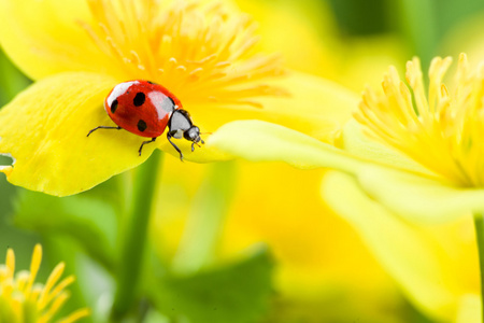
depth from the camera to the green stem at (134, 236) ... 0.095m
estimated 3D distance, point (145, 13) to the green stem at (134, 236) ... 0.018m
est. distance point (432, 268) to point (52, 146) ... 0.038m
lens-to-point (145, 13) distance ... 0.094m
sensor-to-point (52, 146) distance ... 0.087m
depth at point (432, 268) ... 0.105m
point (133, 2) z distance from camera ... 0.095m
